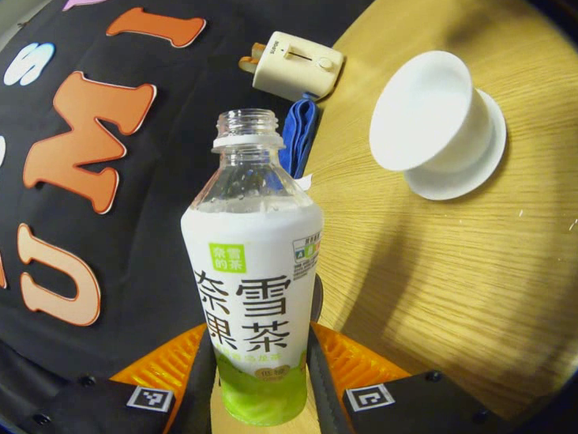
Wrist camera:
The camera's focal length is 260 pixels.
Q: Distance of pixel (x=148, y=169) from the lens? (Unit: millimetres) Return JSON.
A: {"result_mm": 476}
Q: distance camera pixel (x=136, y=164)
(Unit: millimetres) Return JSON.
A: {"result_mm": 464}
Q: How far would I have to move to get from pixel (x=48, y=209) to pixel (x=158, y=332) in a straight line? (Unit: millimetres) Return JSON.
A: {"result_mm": 448}
